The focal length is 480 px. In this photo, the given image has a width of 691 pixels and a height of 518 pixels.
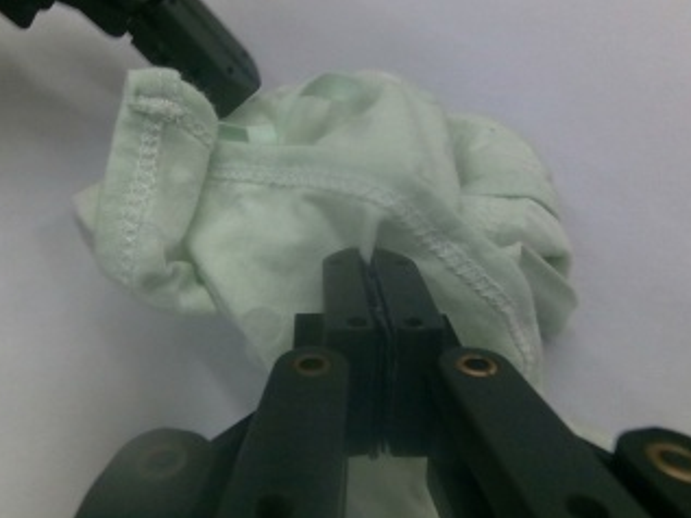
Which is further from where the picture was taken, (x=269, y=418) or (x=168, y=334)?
(x=168, y=334)

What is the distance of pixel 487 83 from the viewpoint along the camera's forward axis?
0.685 feet

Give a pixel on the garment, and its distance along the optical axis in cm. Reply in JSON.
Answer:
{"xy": [330, 183], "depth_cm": 10.2}

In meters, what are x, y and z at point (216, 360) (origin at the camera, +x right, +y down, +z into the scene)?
(-0.035, 0.027, 0.126)

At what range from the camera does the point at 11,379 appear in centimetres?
12.8

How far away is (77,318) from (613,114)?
21.3cm

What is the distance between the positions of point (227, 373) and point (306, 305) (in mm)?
39

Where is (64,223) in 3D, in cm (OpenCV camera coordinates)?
(-9.9, -1.3, 16.0)

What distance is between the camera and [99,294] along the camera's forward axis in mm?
144

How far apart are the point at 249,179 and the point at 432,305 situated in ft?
0.176

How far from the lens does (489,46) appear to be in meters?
0.225

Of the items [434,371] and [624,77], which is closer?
[434,371]

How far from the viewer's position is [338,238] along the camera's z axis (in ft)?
0.345

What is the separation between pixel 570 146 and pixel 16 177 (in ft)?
0.694

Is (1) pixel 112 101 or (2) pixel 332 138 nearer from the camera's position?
(2) pixel 332 138

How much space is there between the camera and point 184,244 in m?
0.110

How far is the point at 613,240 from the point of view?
6.19 inches

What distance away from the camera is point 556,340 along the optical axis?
0.135 m
